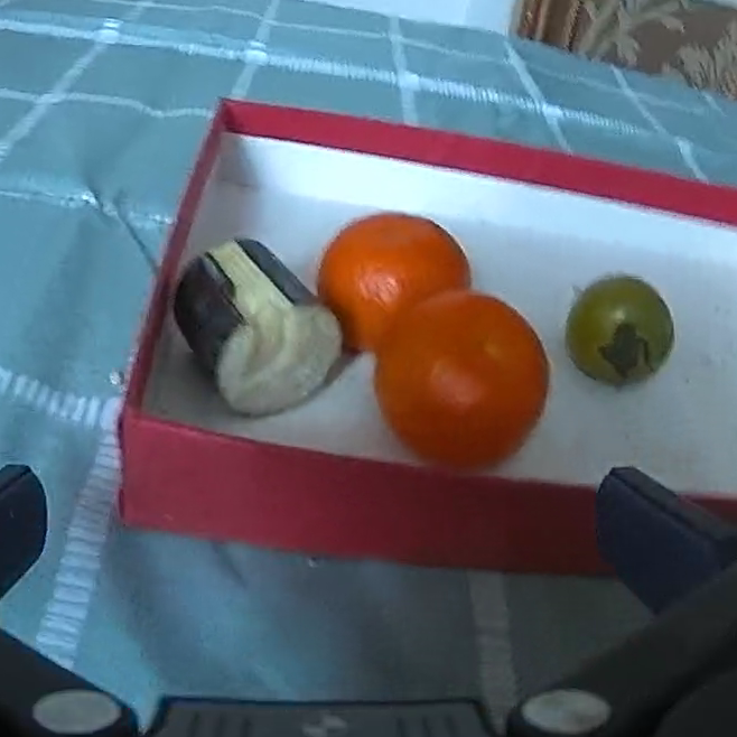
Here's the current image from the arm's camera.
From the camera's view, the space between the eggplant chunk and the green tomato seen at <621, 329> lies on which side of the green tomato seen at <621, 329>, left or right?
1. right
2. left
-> 2. left
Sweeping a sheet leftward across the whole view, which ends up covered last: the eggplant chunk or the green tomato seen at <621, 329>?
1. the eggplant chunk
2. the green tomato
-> 1. the eggplant chunk
